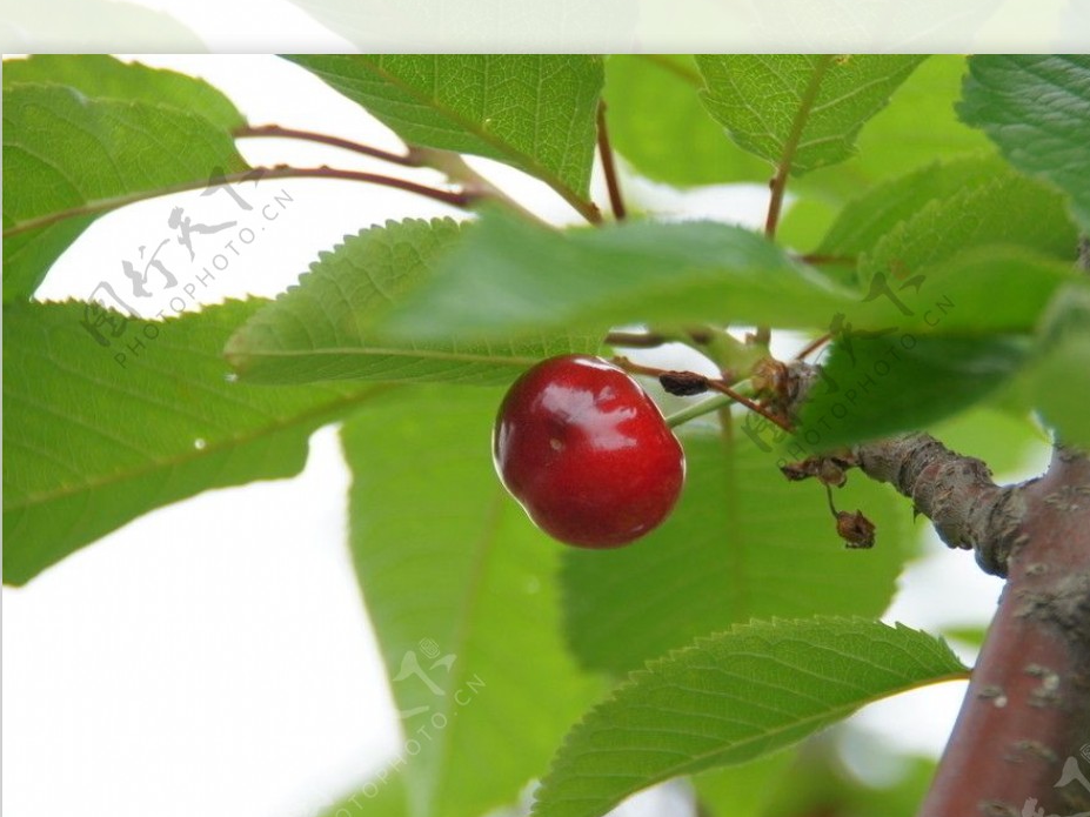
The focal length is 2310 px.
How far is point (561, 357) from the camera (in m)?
0.295
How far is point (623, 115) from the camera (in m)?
0.392
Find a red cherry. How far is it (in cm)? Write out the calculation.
Location: (587, 451)
Edge pixels: (519, 377), (654, 527)
Size in the image = sqrt((654 - 519)^2 + (527 - 377)^2) = 202 px
Physical size: about 2.6 cm
Distance from the camera = focal length * physical size / size in the image = 2310 * 2.6 / 202 = 29.7 cm
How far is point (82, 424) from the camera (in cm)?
36.1
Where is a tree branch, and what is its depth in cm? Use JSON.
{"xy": [1077, 584], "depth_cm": 25.5}
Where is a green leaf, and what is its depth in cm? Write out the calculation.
Location: (610, 280)
Edge pixels: (386, 317), (843, 293)
Size in the image = sqrt((843 - 386)^2 + (317 - 293)^2) = 458 px
Physical size: about 4.2 cm
Distance from the camera = focal length * physical size / size in the image = 2310 * 4.2 / 458 = 21.2 cm
